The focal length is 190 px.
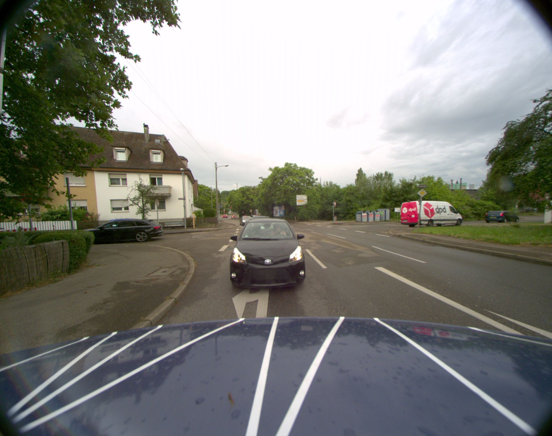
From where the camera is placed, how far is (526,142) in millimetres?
10751

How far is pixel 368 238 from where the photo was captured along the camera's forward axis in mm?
13243

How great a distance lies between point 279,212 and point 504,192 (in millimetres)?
37182

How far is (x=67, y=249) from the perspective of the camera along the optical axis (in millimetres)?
4910

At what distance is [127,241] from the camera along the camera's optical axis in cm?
1333

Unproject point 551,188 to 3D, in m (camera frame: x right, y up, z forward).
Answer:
(12.58, 1.44, 8.89)

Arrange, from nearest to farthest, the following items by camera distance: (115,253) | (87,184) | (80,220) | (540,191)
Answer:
(115,253)
(540,191)
(80,220)
(87,184)

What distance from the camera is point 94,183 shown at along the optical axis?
67.9ft

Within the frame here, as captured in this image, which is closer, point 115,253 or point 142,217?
point 115,253

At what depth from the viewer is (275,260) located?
4023 millimetres

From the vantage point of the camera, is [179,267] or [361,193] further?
[361,193]

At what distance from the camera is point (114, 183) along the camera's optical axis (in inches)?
847

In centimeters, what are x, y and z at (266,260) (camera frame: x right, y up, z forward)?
(-22, -82, 397)

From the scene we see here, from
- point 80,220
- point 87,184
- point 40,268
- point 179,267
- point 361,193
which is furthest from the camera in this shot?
point 361,193

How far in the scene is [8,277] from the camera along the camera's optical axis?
369 cm

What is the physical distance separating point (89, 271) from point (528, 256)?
1427cm

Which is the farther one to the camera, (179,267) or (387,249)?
(387,249)

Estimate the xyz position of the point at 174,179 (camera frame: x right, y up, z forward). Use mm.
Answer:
(-12247, 4827, 23243)

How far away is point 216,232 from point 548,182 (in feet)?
68.9

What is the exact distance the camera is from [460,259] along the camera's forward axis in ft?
22.7

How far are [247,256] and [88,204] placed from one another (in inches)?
1011

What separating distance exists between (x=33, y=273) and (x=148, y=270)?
221 cm

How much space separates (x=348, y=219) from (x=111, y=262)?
117 feet
